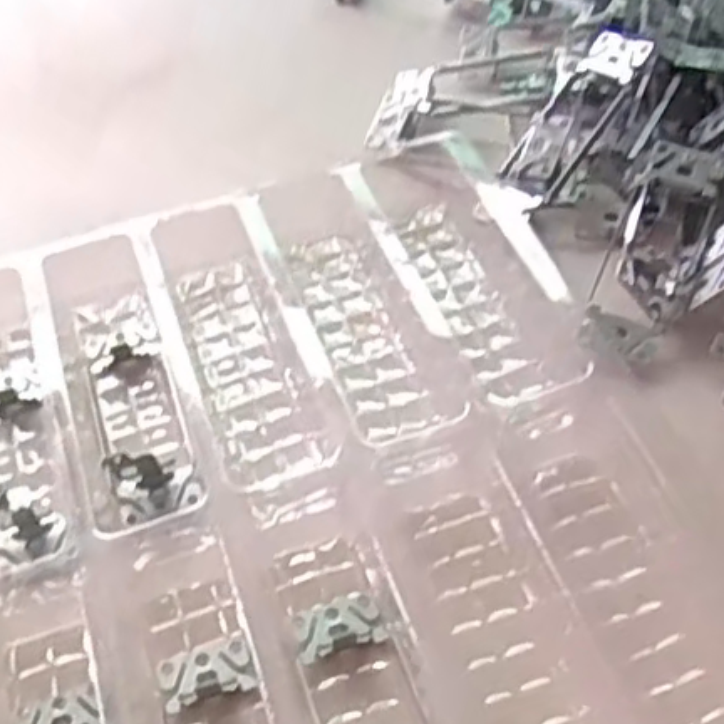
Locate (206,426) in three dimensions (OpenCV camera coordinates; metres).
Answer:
(-0.066, 0.028, 0.410)

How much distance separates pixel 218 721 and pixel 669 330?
250mm

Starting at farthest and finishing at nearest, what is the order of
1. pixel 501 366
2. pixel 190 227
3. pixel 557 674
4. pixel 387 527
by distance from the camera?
pixel 190 227 → pixel 501 366 → pixel 387 527 → pixel 557 674

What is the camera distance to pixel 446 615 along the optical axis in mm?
346

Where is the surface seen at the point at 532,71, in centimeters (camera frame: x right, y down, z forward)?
(9.1, -15.5, 53.6)

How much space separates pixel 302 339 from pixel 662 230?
0.176 metres

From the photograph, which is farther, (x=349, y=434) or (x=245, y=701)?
(x=349, y=434)

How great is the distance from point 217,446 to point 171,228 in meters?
0.121

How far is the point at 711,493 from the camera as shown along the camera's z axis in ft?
1.232

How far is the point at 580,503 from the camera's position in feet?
1.233

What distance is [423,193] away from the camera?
0.508 m

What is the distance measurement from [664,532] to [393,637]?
0.112m

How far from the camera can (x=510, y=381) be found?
0.416 meters

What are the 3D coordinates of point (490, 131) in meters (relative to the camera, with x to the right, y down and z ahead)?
(0.066, -0.119, 0.518)

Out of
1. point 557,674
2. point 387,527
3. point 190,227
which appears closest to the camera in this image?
point 557,674

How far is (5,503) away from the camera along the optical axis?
1.231 feet

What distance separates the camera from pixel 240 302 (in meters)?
0.449

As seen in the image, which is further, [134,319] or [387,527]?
[134,319]

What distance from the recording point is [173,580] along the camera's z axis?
1.200ft

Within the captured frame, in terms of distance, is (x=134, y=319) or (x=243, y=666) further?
(x=134, y=319)

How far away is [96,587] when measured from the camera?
1.191 ft

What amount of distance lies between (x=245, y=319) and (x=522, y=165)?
6.21 inches

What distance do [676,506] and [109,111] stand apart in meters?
0.415
